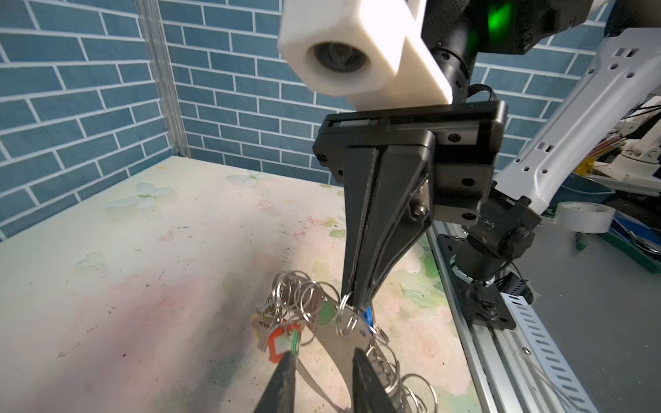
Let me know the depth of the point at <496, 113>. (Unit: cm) 9.6 centimetres
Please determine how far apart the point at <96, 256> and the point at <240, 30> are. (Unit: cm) 52.8 centimetres
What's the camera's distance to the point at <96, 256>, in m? 0.364 metres
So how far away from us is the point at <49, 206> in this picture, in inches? 17.1 inches
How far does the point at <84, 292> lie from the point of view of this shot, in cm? 31.4 centimetres
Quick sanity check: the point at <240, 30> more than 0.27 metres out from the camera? Yes
